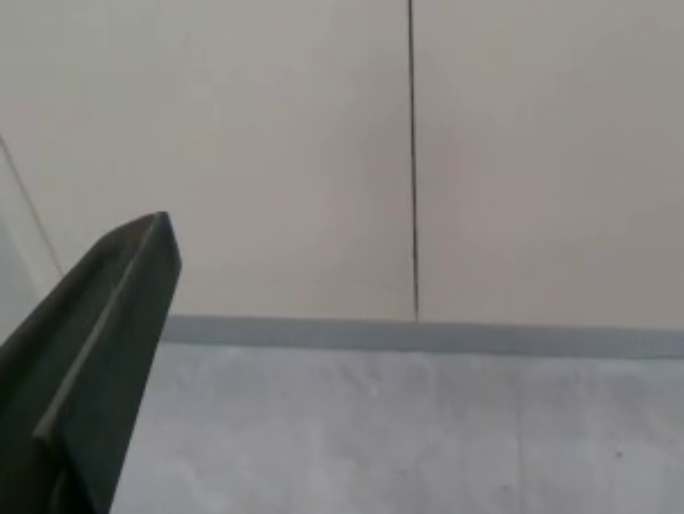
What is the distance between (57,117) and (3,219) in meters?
0.158

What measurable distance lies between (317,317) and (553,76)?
1.220ft

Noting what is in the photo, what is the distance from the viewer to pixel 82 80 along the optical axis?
67.2 centimetres

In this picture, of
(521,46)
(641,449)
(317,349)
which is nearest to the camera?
(521,46)

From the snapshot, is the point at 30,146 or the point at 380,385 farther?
the point at 380,385

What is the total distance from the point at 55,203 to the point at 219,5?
0.291 metres

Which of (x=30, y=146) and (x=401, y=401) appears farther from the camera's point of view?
(x=401, y=401)

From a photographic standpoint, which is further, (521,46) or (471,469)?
(471,469)

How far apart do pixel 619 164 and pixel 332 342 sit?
1.415 ft

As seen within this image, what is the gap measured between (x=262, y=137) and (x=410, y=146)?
135 mm

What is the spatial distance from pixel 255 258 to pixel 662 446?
493 mm

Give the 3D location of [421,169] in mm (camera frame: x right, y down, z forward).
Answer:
(73, -82, 691)

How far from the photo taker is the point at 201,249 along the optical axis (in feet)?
2.593

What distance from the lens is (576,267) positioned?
74.8 cm

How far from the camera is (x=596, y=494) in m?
0.766

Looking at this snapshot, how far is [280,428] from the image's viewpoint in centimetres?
86.3

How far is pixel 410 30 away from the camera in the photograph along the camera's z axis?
60.2cm

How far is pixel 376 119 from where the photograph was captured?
0.661 meters

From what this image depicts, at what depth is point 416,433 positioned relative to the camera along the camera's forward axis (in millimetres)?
845

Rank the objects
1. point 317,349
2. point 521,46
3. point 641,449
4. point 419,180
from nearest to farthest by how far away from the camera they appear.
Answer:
point 521,46 < point 419,180 < point 641,449 < point 317,349

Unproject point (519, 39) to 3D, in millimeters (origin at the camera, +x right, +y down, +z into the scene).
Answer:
(143, -176, 595)

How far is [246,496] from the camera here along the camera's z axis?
2.632ft

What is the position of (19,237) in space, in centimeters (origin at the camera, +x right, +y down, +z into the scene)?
(-34.2, -2.0, 81.3)
